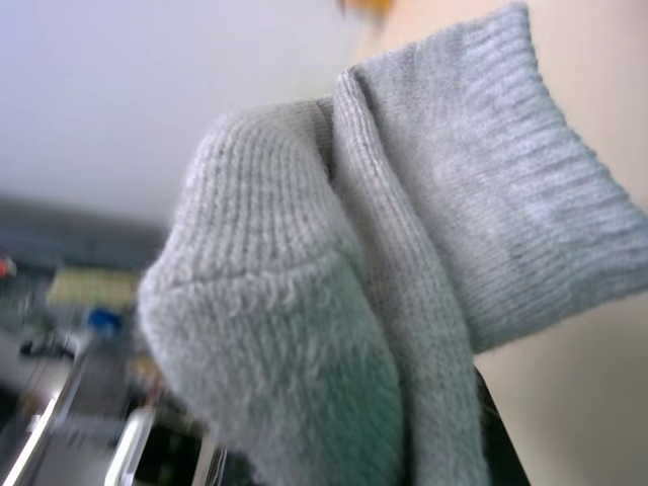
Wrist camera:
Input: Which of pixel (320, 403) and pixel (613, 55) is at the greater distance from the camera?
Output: Pixel (613, 55)
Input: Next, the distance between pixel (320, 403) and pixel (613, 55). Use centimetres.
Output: 20.0 cm
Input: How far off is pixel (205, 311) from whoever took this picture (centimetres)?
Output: 6.6 cm
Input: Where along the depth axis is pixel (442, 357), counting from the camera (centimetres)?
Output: 8.0 cm
